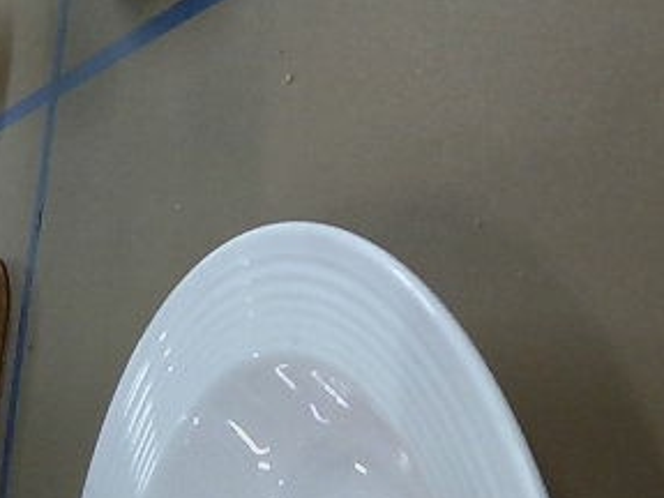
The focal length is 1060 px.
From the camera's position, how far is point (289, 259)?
23.8cm

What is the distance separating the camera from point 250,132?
0.34 meters

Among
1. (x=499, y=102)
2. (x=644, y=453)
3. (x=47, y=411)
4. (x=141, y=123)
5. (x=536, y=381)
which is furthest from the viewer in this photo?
(x=47, y=411)

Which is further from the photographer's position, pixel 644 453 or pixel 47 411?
pixel 47 411

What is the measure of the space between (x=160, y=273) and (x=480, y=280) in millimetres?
168

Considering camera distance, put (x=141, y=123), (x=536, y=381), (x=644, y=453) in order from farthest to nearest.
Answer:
1. (x=141, y=123)
2. (x=536, y=381)
3. (x=644, y=453)

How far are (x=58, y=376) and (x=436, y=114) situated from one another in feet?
0.79

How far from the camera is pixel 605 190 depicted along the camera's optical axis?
0.22 meters

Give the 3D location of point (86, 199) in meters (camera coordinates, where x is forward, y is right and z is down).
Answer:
(0.449, -0.103, -0.021)

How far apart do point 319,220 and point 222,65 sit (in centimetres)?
9.2

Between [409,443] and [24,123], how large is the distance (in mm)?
387

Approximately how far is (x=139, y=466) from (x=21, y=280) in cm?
22.8

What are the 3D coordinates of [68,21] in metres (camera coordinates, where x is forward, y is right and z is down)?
(0.504, -0.124, -0.107)

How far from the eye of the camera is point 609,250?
21.4 cm

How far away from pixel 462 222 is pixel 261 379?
2.40 inches

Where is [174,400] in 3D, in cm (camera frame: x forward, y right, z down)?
(28.4, -4.2, 4.0)

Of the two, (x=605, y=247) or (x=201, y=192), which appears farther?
(x=201, y=192)

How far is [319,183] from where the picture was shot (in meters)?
0.31

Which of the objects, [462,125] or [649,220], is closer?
[649,220]

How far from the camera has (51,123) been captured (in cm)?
50.2

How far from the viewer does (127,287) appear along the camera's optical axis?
0.40 metres

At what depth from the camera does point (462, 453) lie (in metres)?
0.18

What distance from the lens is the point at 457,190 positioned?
0.840 feet
